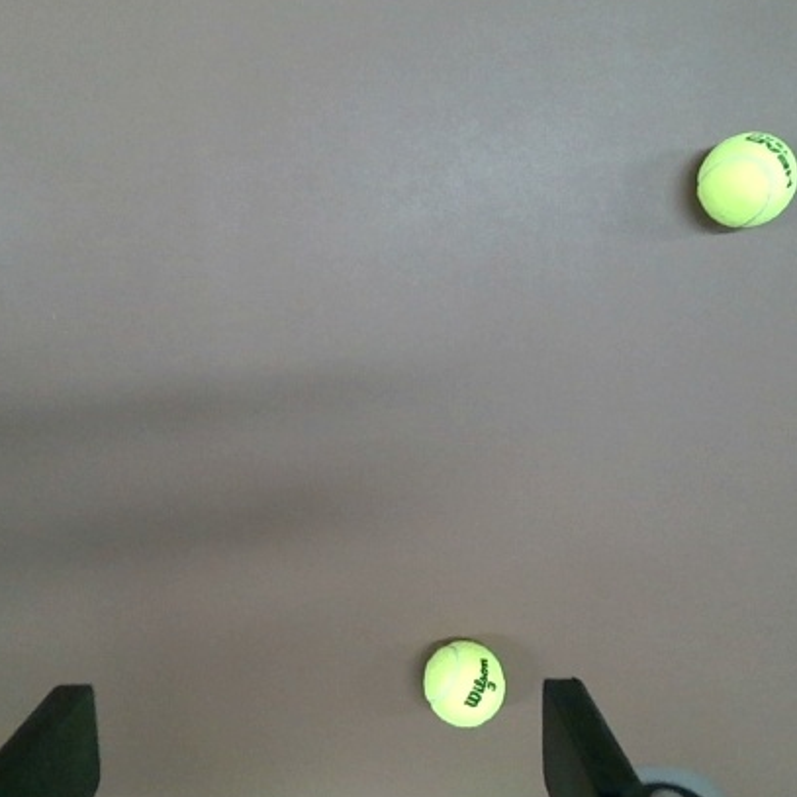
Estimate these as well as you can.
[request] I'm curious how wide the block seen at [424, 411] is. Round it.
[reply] I can't find the block in this picture.
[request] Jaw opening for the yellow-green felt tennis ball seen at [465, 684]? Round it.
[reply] In reality, the yellow-green felt tennis ball seen at [465, 684] is 7 cm wide.
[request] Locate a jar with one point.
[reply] I don't see the jar anywhere in the frame.
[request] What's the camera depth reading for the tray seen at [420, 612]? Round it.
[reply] I can't spot any tray.
